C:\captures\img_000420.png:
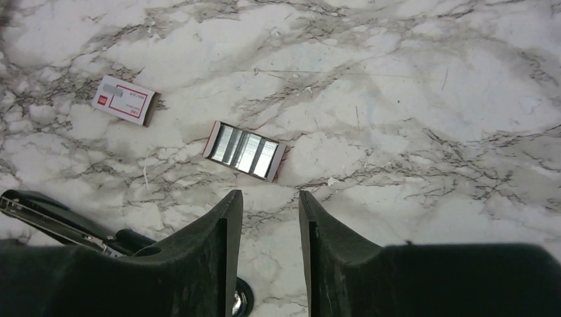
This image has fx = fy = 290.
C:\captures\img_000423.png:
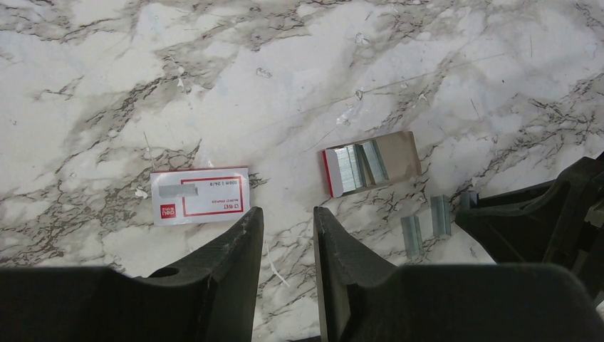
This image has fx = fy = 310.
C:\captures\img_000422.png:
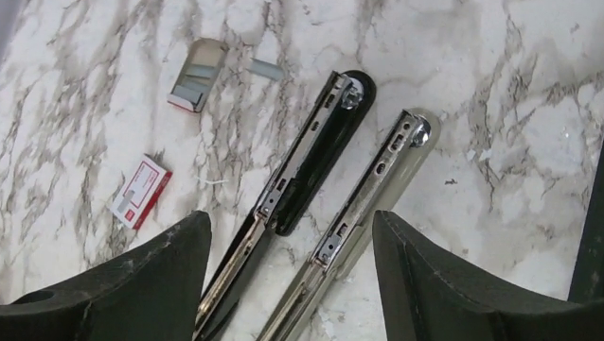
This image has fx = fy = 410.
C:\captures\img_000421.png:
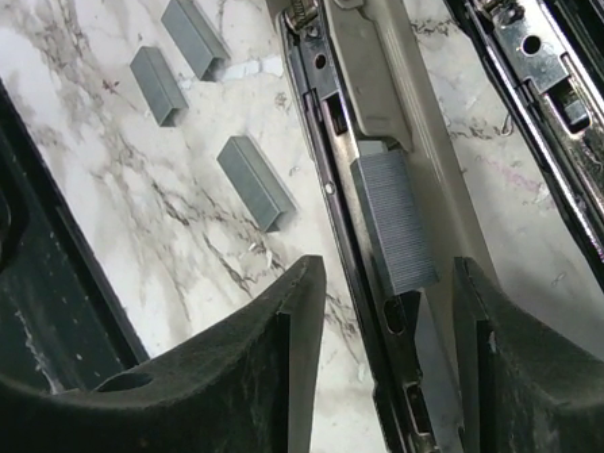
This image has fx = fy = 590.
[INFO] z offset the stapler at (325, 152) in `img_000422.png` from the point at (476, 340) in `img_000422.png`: 28.4 centimeters
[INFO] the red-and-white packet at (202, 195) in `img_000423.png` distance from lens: 22.3 centimeters
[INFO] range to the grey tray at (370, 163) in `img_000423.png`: 24.8 centimeters
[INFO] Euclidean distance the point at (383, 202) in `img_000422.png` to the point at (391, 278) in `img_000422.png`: 21.2 centimeters
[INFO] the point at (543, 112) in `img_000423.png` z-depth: 29.0 centimeters
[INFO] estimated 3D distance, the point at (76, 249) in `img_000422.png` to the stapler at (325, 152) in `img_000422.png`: 29.8 centimeters
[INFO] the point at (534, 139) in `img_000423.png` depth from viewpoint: 29.0 centimeters
